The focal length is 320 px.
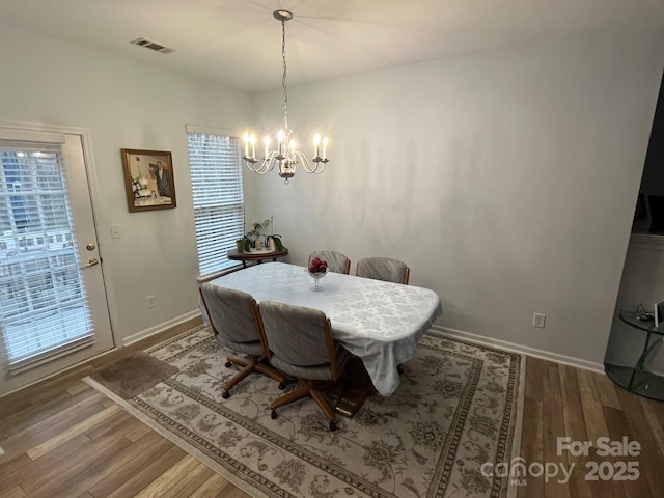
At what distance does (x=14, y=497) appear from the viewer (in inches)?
65.7

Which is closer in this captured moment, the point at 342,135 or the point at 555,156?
the point at 555,156

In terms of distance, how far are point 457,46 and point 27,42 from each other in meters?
3.25

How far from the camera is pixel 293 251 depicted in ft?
14.0

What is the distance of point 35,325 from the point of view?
8.41ft

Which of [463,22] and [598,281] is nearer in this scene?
[463,22]

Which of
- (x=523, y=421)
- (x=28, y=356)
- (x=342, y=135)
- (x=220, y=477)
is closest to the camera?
(x=220, y=477)

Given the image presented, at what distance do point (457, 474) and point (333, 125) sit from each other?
3.27 m

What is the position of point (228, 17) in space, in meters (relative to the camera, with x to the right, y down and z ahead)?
(-0.69, -1.54, 2.13)

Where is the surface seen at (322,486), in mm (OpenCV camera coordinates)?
(-52, 1260, 1699)

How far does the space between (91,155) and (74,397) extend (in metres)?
1.98

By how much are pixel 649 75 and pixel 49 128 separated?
4.44m

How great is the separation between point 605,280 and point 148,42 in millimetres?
4100

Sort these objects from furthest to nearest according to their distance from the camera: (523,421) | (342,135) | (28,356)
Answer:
(342,135) → (28,356) → (523,421)

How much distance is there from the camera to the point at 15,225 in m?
2.38

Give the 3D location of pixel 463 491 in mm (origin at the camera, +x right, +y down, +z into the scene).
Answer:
(684, 1262, 1666)

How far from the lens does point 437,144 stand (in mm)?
3029

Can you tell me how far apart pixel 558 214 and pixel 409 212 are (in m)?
1.26

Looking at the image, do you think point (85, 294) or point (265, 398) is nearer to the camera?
point (265, 398)

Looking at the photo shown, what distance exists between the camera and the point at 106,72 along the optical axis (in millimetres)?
2787

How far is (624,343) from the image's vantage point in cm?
279

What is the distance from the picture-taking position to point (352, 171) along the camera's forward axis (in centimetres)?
356

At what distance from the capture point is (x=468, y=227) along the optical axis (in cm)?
303
